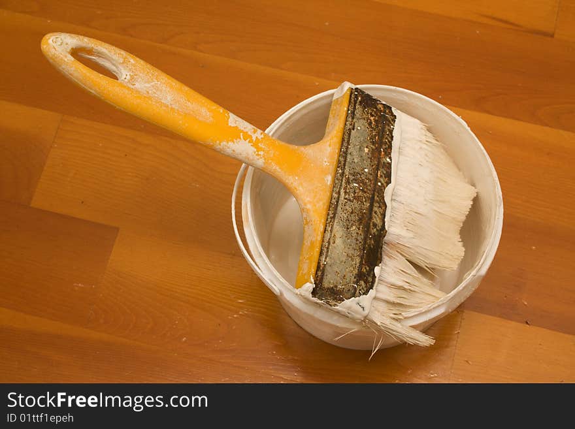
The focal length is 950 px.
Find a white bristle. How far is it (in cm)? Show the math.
Location: (417, 227)
Endpoints: (404, 341), (425, 127)
Apparent size = √((425 - 404)² + (341 - 127)²) = 215 px
Actual size ≈ 12.6 cm
Distance from the camera = focal length × actual size / apparent size = 950 × 12.6 / 215 = 55.7 cm
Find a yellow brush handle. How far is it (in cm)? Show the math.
Location: (212, 127)
Endpoints: (47, 35), (329, 194)
Apparent size = √((329 - 47)² + (194 - 35)²) = 324 px
Actual size ≈ 17.5 cm
Distance from the camera = focal length × actual size / apparent size = 950 × 17.5 / 324 = 51.3 cm
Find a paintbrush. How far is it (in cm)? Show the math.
Location: (325, 180)
Endpoints: (51, 33), (456, 265)
Apparent size = √((456 - 51)² + (265 - 33)²) = 467 px
Actual size ≈ 26.4 cm
Distance from the camera = focal length × actual size / apparent size = 950 × 26.4 / 467 = 53.7 cm
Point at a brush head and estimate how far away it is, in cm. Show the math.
Location: (357, 202)
Endpoints: (341, 301), (374, 98)
Apparent size = √((374 - 341)² + (301 - 98)²) = 206 px
Actual size ≈ 11.7 cm
Distance from the camera = focal length × actual size / apparent size = 950 × 11.7 / 206 = 54.0 cm
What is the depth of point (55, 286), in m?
0.661
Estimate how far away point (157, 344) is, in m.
0.645
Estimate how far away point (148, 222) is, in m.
0.673
